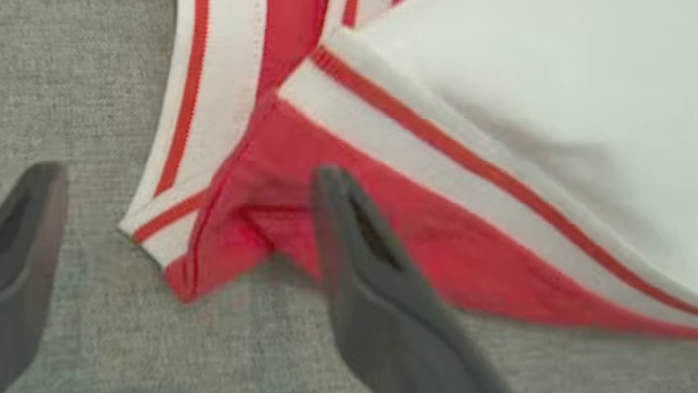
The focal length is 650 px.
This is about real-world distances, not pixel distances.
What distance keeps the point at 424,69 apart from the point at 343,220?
4.3 cm

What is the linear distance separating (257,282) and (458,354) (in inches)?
3.20

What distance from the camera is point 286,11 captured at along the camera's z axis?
16.5cm

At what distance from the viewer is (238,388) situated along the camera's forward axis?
14.8 cm

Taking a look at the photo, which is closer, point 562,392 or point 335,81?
point 335,81

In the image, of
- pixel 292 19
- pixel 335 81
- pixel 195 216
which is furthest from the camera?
pixel 292 19

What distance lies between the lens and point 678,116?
0.524 ft

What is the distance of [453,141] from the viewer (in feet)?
0.443

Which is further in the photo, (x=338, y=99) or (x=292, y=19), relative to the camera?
(x=292, y=19)

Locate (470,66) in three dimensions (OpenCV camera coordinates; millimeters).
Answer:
(22, -25, 131)

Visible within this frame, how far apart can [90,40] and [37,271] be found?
90 mm

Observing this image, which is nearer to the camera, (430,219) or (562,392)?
(430,219)

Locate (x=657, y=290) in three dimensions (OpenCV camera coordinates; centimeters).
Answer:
(6.5, 2.0, 16.4)

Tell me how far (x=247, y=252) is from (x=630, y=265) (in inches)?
3.24

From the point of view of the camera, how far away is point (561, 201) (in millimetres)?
151

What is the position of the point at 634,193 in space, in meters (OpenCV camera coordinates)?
(0.058, -0.001, 0.154)

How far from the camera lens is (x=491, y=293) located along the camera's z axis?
167mm

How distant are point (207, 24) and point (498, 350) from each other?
108 millimetres

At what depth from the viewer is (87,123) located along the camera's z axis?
0.476 feet

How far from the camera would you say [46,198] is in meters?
0.086

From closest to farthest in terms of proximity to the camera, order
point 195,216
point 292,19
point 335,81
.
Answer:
point 335,81, point 195,216, point 292,19

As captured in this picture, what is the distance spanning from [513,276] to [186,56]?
0.093m

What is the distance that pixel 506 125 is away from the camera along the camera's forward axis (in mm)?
137
